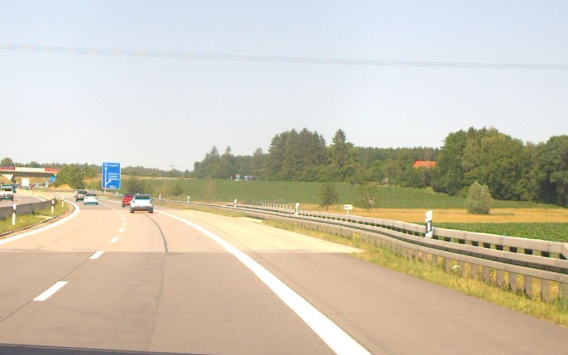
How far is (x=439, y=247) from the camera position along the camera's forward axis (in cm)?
3969

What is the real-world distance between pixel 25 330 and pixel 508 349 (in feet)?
18.5

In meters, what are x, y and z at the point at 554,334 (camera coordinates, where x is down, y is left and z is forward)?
(1.72, -2.99, 20.87)

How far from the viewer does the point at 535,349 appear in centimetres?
1895

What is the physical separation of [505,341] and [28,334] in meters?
5.10

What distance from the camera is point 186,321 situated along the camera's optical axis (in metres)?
22.7

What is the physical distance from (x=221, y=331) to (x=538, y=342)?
365 cm

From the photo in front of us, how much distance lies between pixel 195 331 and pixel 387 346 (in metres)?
2.93

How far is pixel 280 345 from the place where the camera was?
19.0 metres

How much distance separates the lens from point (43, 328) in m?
21.2

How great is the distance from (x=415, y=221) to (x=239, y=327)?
2725cm

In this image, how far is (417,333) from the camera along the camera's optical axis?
21.0 metres

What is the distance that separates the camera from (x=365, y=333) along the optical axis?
2102 cm

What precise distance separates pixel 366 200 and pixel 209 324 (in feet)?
176

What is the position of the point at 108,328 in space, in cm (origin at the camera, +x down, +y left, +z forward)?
(172, 200, 2146)

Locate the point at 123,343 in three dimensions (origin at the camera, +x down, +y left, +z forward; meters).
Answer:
(1.70, 1.65, 19.28)

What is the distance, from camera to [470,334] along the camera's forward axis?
68.4ft

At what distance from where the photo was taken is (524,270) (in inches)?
1143
